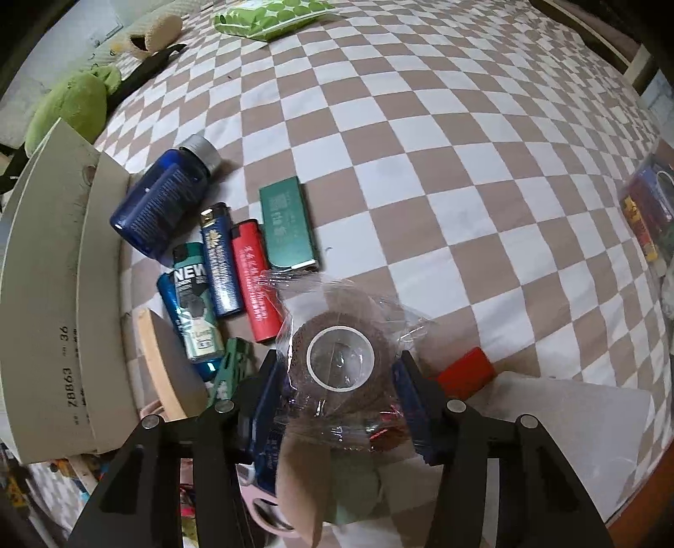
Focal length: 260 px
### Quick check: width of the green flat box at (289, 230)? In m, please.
0.031

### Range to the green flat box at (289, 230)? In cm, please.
15.4

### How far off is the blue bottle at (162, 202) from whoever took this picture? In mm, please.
137

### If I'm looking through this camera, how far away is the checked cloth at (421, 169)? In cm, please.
16.1

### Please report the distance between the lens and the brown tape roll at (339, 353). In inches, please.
4.4

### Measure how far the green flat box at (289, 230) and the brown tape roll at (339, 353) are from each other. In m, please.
0.083

